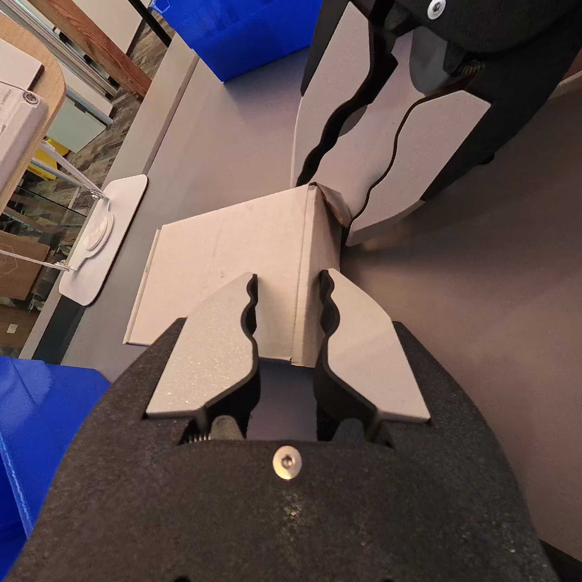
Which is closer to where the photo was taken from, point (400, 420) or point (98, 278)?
point (400, 420)

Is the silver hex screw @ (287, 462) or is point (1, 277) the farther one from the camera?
point (1, 277)

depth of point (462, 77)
10.0 centimetres

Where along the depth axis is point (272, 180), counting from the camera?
24.5 centimetres

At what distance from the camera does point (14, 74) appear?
26.3 centimetres

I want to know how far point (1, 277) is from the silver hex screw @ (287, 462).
319.7 centimetres

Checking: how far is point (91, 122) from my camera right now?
324.8 centimetres

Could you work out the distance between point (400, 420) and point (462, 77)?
13.3 centimetres

